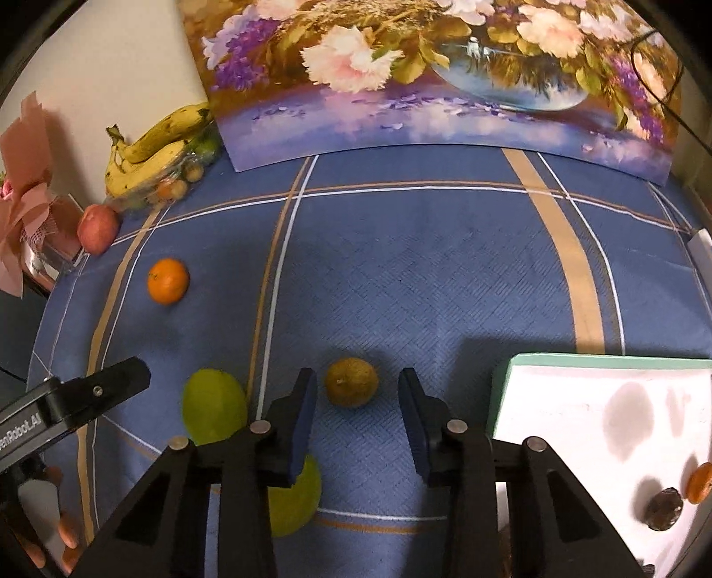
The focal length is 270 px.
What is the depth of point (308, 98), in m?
0.202
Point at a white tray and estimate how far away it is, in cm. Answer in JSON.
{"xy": [578, 400], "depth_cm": 11.0}
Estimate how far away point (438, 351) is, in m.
0.142
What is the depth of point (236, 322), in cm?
17.4
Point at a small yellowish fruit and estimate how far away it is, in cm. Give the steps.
Position in the image: (351, 382)
Endpoints: (324, 386), (379, 379)
Size in the image = sqrt((379 - 324)**2 + (386 - 379)**2) = 55 px
True size ~ 2.7 cm
Depth = focal length * true size / size in the image = 270 * 2.7 / 55 = 13.3 cm
